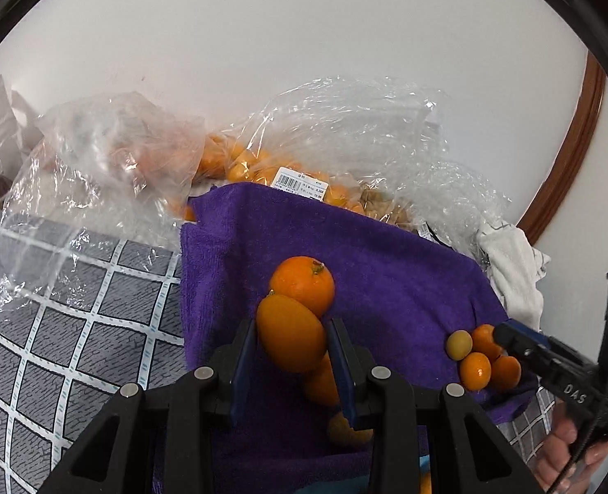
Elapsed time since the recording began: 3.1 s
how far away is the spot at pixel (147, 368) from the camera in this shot It's 104 mm away.
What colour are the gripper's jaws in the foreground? Black
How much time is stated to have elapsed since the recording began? 3.1 s
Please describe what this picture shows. A black gripper is positioned over a purple cloth on which several orange and yellowish fruits rest, with clear plastic bags of fruit behind it and a grey checked cloth to the left.
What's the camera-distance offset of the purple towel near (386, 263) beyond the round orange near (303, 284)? by 107 mm
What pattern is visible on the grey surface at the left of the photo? A grid of pale lines
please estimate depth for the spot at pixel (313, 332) Roughly 111 mm from the viewpoint.
